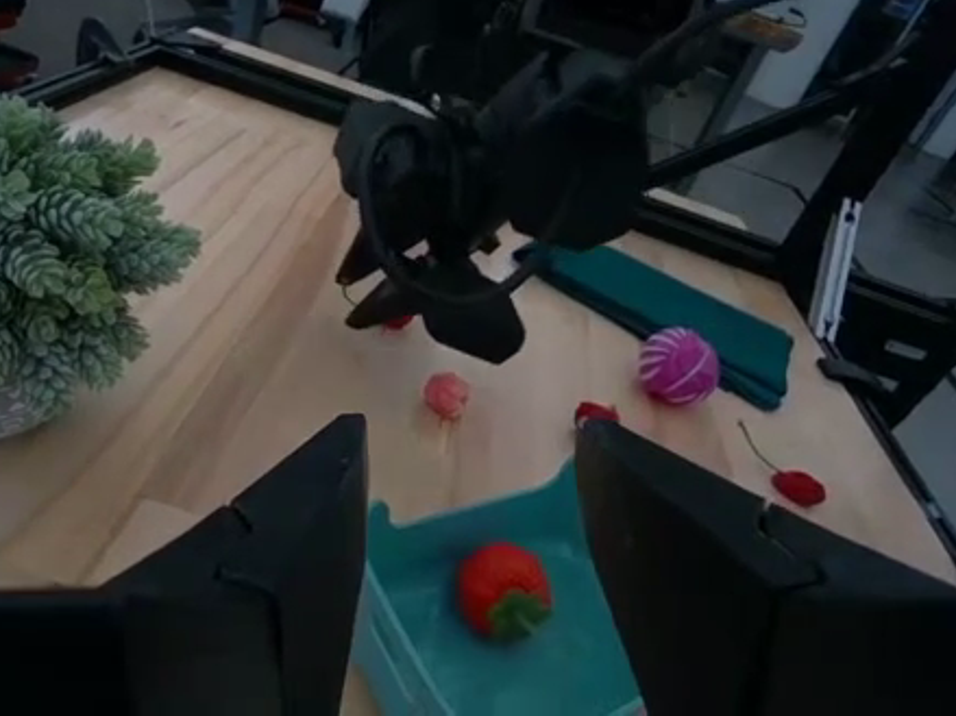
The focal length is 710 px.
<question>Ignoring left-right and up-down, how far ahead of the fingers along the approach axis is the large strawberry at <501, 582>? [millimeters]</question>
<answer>Still 142 millimeters.</answer>
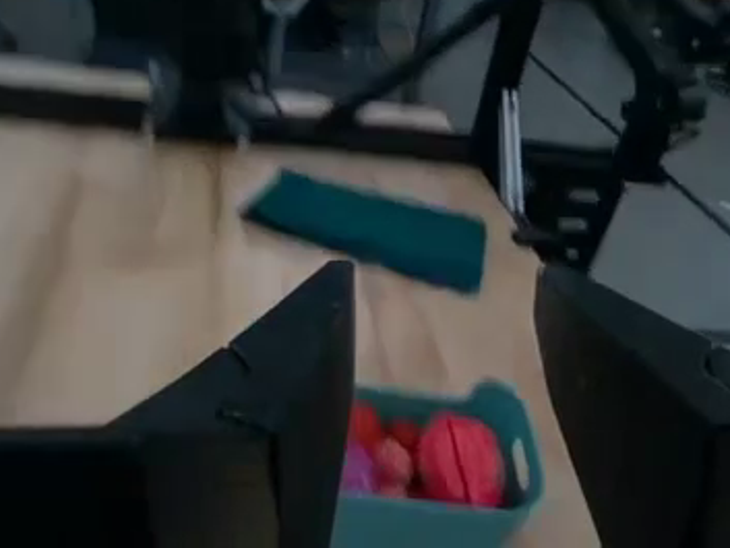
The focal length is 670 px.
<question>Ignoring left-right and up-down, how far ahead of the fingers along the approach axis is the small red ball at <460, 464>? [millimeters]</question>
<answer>Still 190 millimeters.</answer>
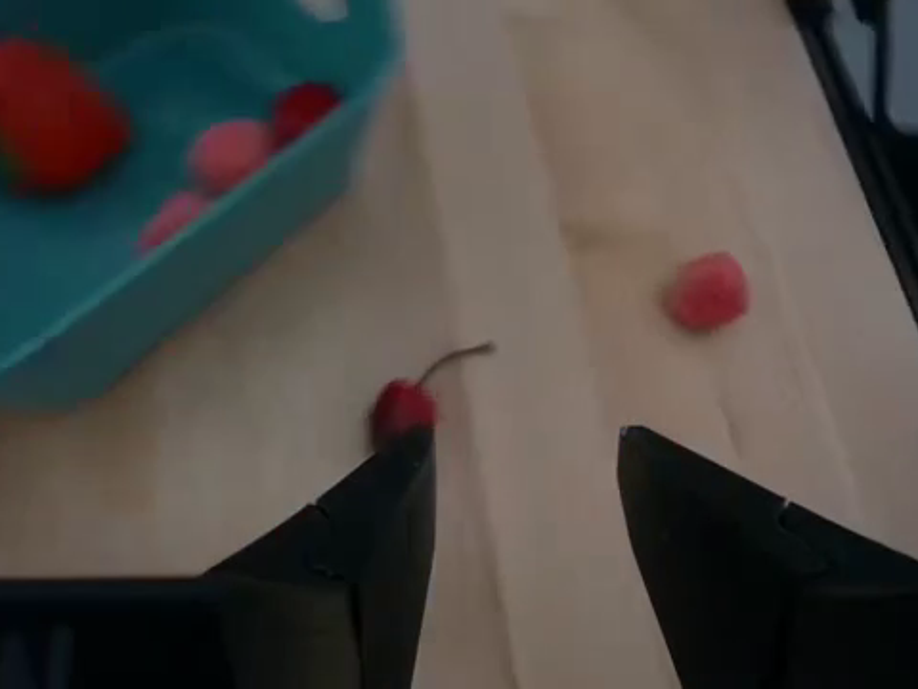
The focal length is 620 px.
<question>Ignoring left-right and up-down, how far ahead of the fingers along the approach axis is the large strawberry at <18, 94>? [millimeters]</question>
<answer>Still 79 millimeters.</answer>
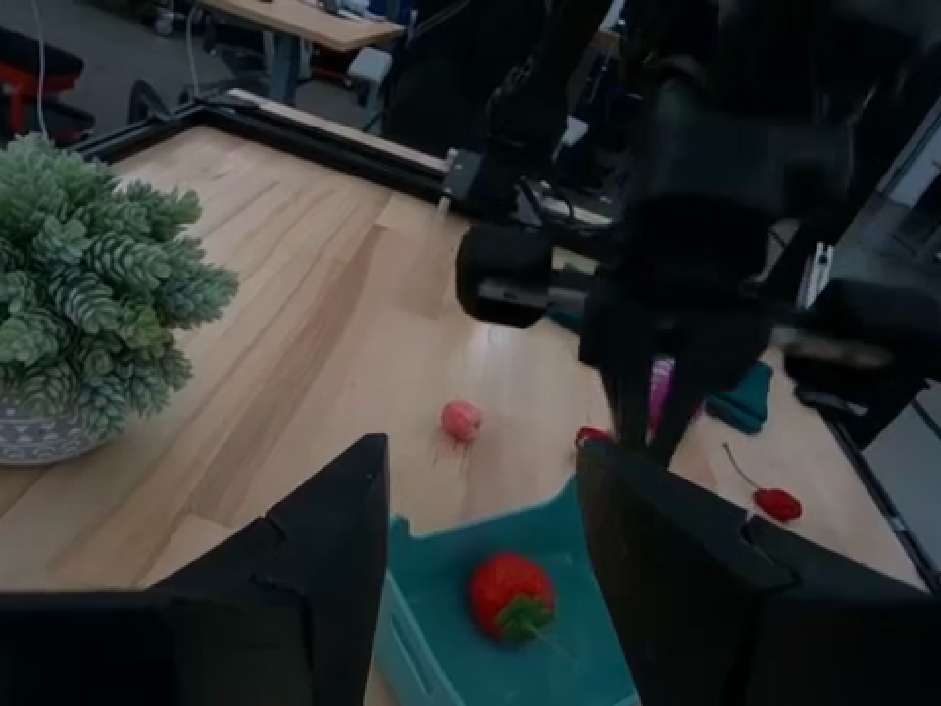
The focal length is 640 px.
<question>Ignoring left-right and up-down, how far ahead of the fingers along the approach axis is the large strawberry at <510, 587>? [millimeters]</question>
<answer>Still 143 millimeters.</answer>
